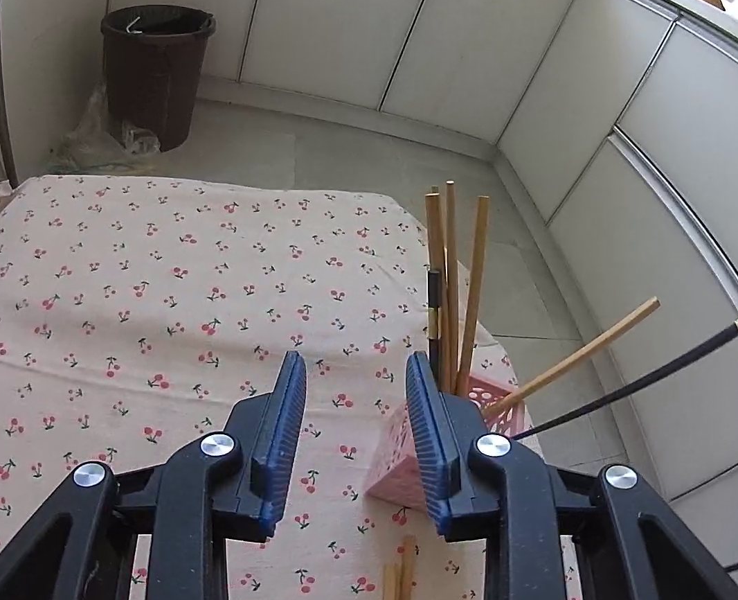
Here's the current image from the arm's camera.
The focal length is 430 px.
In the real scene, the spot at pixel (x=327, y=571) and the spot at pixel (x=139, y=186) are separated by 41.9 cm, point to point.
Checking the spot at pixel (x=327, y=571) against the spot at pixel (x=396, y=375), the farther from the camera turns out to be the spot at pixel (x=396, y=375).
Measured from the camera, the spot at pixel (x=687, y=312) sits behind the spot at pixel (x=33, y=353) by 34.8 cm.
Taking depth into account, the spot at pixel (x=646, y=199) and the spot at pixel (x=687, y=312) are 24.9 cm apart.
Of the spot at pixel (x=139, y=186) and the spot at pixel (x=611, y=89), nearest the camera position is the spot at pixel (x=139, y=186).
